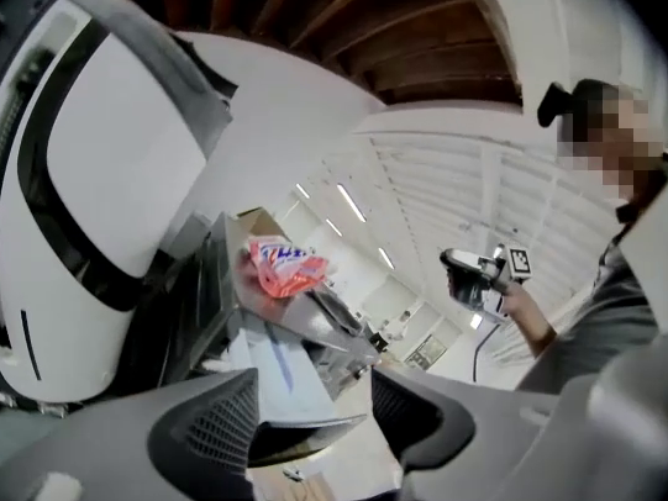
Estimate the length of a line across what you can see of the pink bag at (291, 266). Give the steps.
Actual size ≈ 15.4 cm
Edge pixels: (256, 266), (326, 266)
Apparent size = 326 − 256 = 70 px
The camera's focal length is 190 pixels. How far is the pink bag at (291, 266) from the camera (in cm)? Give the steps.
Distance = focal length × actual size / apparent size = 190 × 15.4 / 70 = 41.8 cm
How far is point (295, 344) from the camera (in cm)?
31.4
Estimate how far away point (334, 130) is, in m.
1.37
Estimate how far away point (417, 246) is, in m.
3.55
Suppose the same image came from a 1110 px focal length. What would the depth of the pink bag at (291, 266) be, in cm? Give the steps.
Distance = focal length × actual size / apparent size = 1110 × 15.4 / 70 = 244.2 cm
